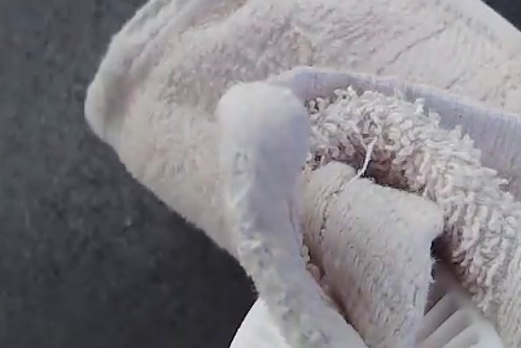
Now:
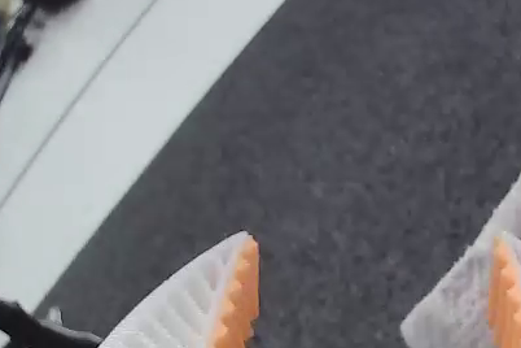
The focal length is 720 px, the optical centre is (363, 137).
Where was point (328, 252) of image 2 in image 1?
[14, 56]
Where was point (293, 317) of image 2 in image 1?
out of view
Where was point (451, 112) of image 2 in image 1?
out of view
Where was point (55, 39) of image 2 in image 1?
out of view
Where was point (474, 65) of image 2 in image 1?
out of view
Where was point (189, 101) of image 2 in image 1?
out of view
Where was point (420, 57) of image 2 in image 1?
out of view
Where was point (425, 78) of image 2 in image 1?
out of view
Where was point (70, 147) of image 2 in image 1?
out of view
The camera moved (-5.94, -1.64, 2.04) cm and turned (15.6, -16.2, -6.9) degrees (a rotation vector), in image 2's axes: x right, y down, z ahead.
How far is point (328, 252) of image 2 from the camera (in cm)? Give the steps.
Match in image 1: (14, 56)
Lens distortion: too large to triangulate
Depth ≈ 31.9 cm
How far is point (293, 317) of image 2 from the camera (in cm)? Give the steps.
Match in image 1: out of view, so can't triangulate
Depth ≈ 31.2 cm
